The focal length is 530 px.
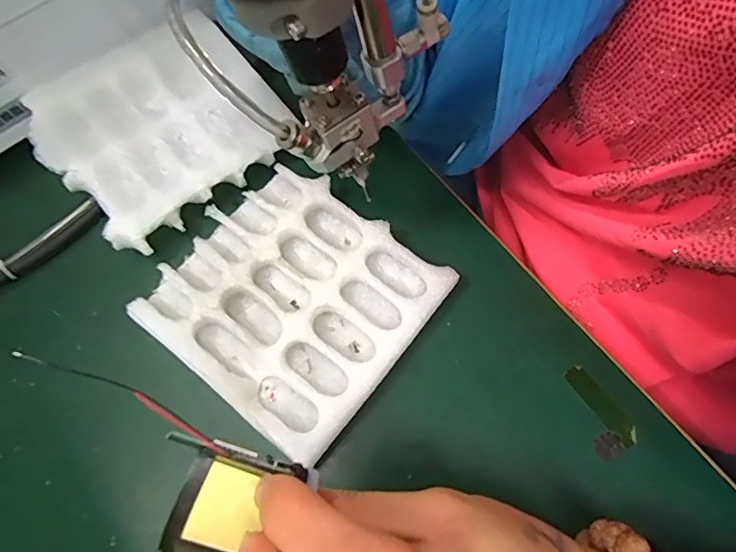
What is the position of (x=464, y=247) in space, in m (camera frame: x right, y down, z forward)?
(0.061, -0.018, 0.327)

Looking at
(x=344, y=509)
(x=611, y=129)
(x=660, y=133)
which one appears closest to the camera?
(x=344, y=509)

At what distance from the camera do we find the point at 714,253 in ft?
0.715

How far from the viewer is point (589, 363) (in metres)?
0.283

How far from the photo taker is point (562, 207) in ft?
1.009

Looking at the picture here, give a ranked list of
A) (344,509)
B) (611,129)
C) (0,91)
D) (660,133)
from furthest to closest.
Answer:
(0,91) → (611,129) → (660,133) → (344,509)

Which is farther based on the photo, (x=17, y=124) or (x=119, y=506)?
(x=17, y=124)

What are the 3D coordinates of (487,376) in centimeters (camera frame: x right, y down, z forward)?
(6.6, 5.5, 28.5)

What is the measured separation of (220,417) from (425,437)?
0.356 ft

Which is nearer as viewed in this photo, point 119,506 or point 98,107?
point 119,506

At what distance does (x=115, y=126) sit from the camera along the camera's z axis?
0.325 meters

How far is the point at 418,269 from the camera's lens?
293 millimetres

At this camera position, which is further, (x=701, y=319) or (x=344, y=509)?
(x=701, y=319)

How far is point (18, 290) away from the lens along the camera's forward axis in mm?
313

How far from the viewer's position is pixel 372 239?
29.7 centimetres

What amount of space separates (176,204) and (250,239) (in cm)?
4.8

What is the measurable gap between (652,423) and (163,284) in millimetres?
280

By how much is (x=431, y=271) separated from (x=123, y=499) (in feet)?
0.636

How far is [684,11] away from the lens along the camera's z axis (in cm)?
19.6

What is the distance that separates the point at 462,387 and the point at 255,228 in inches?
6.01

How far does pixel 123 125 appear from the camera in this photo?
32.5cm

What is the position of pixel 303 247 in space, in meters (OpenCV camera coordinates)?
(-0.038, -0.017, 0.314)

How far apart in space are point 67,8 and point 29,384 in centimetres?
20.9
